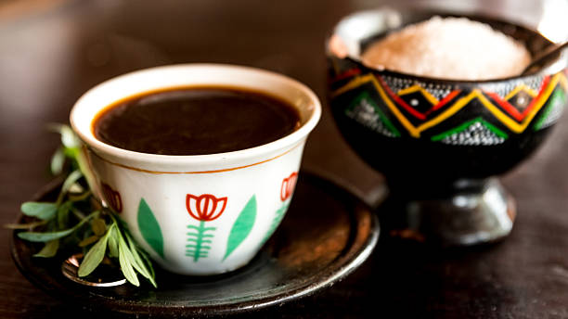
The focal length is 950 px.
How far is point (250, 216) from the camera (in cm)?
29.2
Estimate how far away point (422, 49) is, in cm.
32.8
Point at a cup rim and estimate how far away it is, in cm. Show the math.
Location: (196, 158)
Edges: (71, 124), (320, 111)
Span in the image = √((320 − 71)² + (124 − 111)²) = 249 px
Actual span ≈ 7.3 cm
Depth = focal length × actual span / span in the image = 950 × 7.3 / 249 = 27.9 cm
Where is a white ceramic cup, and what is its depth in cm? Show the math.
Location: (199, 185)
Edges: (89, 160), (293, 185)
Span in the image = √((293 − 89)² + (185 − 160)²) = 206 px
Actual span ≈ 6.2 cm
Depth = focal length × actual span / span in the image = 950 × 6.2 / 206 = 28.6 cm
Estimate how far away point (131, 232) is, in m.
0.29
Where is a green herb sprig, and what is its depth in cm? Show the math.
Location: (82, 219)
Edges: (50, 126), (134, 284)
Span in the image = √((134 − 50)² + (284 − 126)²) = 179 px
Actual span ≈ 5.6 cm
Depth = focal length × actual span / span in the image = 950 × 5.6 / 179 = 29.7 cm
